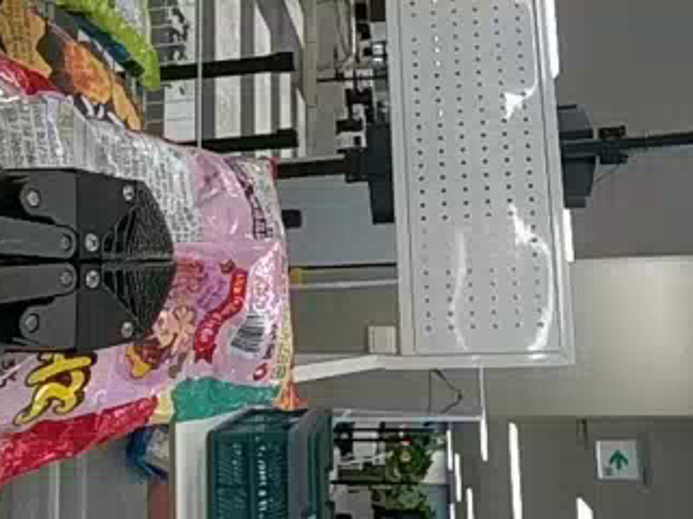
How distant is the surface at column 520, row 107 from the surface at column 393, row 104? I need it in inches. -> 5.9 in
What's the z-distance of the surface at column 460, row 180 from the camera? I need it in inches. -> 21.8 in
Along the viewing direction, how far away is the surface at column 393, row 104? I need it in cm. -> 57.1 cm
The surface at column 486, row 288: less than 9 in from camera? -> No
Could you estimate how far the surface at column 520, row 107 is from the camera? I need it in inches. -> 22.1 in
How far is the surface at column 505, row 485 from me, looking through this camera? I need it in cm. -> 283.7 cm
